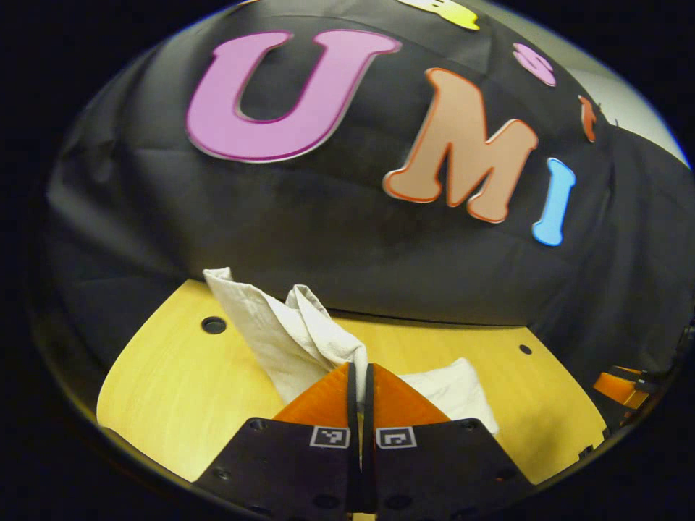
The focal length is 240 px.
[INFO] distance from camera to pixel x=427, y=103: 27.2 cm
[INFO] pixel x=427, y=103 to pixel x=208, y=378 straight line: 60.6 cm
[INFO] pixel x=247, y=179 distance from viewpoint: 32.9 cm
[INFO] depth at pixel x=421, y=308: 53.6 cm
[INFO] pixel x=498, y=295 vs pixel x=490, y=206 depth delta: 14.8 cm
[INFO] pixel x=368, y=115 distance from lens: 28.3 cm
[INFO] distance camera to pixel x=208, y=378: 27.7 cm
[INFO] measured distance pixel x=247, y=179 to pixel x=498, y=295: 67.4 cm
